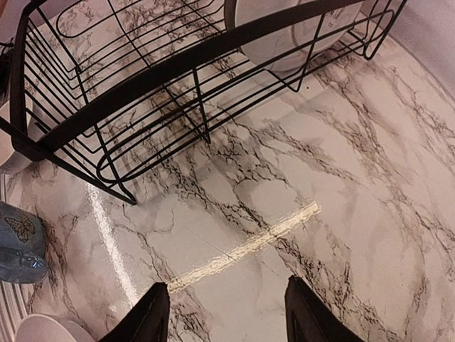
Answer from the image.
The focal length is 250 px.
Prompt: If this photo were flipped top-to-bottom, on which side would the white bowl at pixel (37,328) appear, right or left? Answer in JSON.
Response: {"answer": "left"}

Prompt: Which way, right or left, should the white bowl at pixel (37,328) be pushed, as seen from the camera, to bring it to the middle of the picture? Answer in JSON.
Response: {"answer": "right"}

